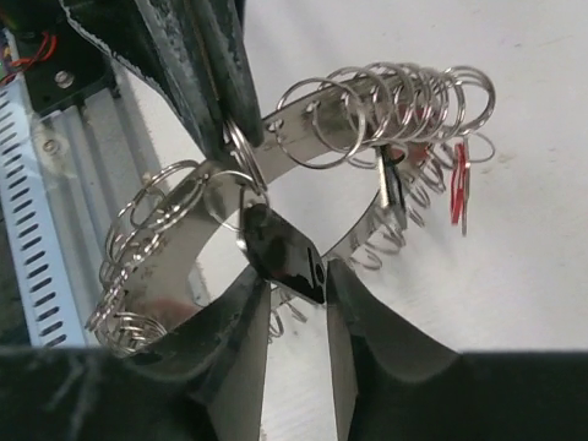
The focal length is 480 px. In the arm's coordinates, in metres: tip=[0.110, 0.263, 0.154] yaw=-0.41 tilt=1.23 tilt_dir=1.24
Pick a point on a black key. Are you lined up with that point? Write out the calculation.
Black key: at (283, 261)
Where the gripper would land if it went straight down: (298, 268)
Offset right in the picture ≈ 0.001 m
Offset up in the picture ≈ -0.002 m
Picture right, in the arm's axes = (cos(yaw), sin(yaw)) = (cos(-0.41), sin(-0.41)) = (0.917, -0.399)
Picture up, in the arm's axes = (-sin(yaw), cos(yaw)) = (0.399, 0.917)
Move = offset right × picture right + offset up × picture up = 0.001 × (0.917, -0.399) + (-0.002) × (0.399, 0.917) = (0.000, -0.002) m
Goal = tip + move = (0.110, 0.263) + (0.000, -0.002) = (0.110, 0.261) m
Length of the move = √(0.000² + (-0.002)²) = 0.002 m
Lined up (within 0.02 m)? 0.002 < 0.02, so yes
